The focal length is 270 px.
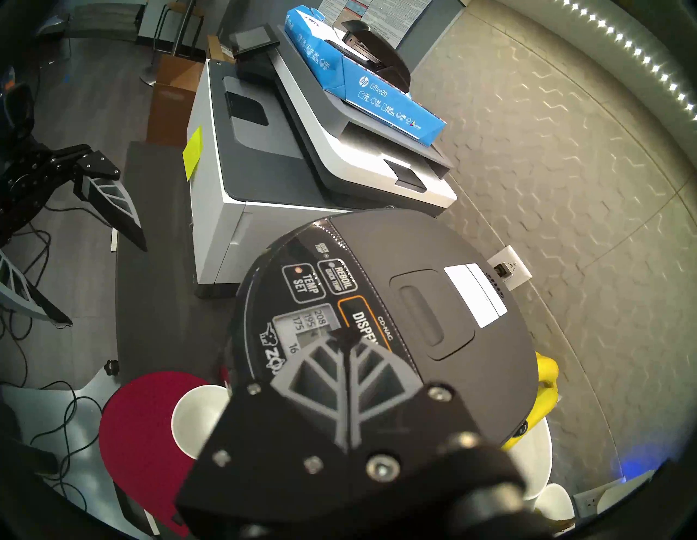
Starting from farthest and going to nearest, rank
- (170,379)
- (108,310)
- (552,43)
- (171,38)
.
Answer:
(171,38)
(108,310)
(552,43)
(170,379)

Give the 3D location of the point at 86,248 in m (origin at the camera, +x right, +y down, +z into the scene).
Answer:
(-1.286, -0.078, 1.107)

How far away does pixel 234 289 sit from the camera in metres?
0.438

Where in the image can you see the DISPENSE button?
[361, 327]

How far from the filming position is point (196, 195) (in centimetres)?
41.0

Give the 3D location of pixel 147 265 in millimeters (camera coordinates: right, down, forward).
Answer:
(-323, 3, 403)

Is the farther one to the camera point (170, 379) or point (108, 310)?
point (108, 310)

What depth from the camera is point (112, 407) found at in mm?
270

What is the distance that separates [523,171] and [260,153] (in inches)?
18.59

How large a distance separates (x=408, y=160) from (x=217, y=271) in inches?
13.63

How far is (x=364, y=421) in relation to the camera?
0.203 feet

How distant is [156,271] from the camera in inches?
16.03

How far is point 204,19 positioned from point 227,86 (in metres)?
3.329

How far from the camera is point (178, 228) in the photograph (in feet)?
1.553

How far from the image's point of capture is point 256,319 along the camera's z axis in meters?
0.114

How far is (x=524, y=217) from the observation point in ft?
1.541

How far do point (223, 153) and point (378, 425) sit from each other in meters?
0.350

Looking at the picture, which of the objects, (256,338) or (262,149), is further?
(262,149)
